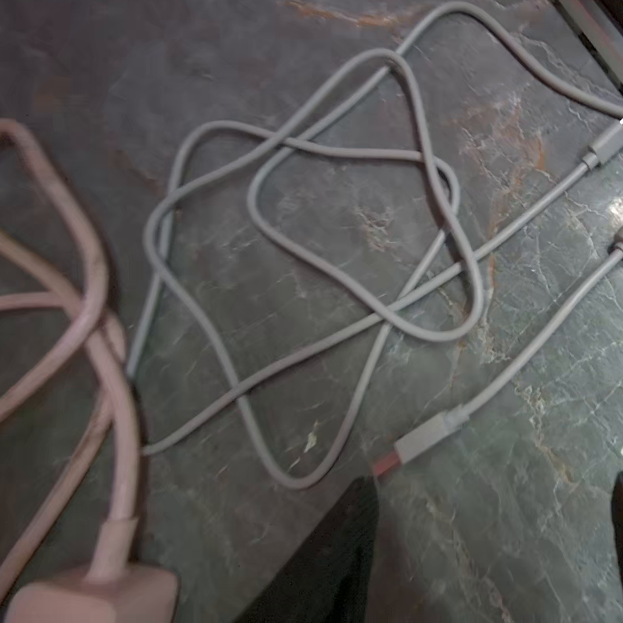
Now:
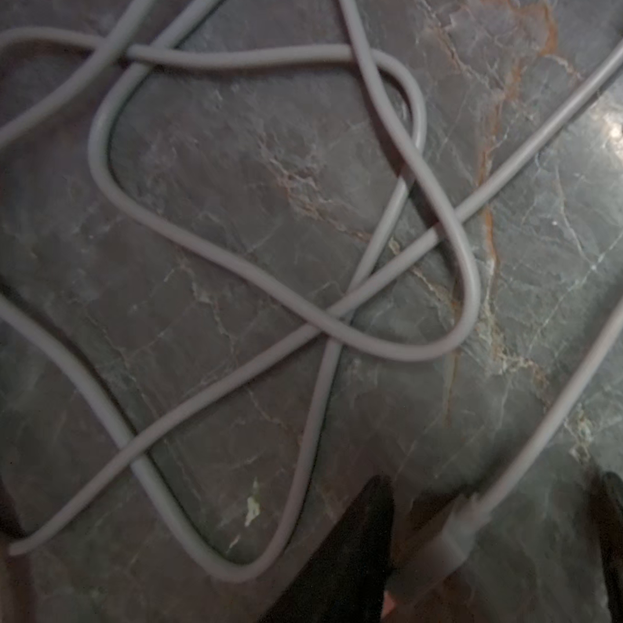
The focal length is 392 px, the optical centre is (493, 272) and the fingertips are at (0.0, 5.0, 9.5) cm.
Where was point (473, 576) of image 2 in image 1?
[456, 501]
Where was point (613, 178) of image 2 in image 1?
[571, 247]
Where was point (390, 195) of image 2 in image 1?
[433, 241]
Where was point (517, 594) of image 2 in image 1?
[484, 518]
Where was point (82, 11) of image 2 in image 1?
[256, 113]
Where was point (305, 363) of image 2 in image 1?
[362, 343]
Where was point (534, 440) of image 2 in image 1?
[495, 381]
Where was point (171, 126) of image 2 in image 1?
[299, 186]
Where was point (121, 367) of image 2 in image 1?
[239, 335]
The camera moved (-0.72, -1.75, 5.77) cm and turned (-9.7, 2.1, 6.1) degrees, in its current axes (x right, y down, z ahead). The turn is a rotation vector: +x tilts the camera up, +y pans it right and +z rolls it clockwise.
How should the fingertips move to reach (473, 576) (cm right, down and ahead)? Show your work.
Match in image 1: (456, 501)
Lens distortion: small
Without the rotation = (456, 501) rotated by (9.7, -2.1, -6.1) degrees = (464, 423)
Disparity in y = 423 − 576 = -153 px
Pixels from centre = 423 − 272 = 151 px
Depth = (focal length × move down − pixels from centre × move ahead) ÷ disparity = (392 × (-1.75) − 151 × 5.77) ÷ (-153) = (-686 − 871.27) ÷ (-153) = -1557.27 ÷ (-153) = 10.2 cm
Right of the camera ≈ -0.5 cm
Down from the camera ≈ 7.4 cm
From the fingertips = (right, down, depth) − fingertips = (-0.5, 7.4, 10.2) − (0.0, 5.0, 9.5) = (-0.5, 2.4, 0.7) cm
Between the fingers? no
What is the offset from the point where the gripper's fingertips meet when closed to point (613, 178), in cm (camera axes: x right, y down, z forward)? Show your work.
Match in image 1: (571, 247)
Lens distortion: small
Without the rotation = (571, 247) rotated by (9.7, -2.1, -6.1) degrees = (551, 172)
Disparity in x = 551 − 613 = -62 px
Pixels from centre = 551 − 493 = 58 px
Depth = (focal length × move right − pixels from centre × move ahead) ÷ disparity = (392 × (-0.72) − 58 × 5.77) ÷ (-62) = (-282.24 − 334.66) ÷ (-62) = -616.9 ÷ (-62) = 9.9 cm
Right of the camera ≈ 3.1 cm
Down from the camera ≈ -2.2 cm
From the fingertips = (right, down, depth) − fingertips = (3.1, -2.2, 9.9) − (0.0, 5.0, 9.5) = (3.1, -7.2, 0.4) cm
Between the fingers? no
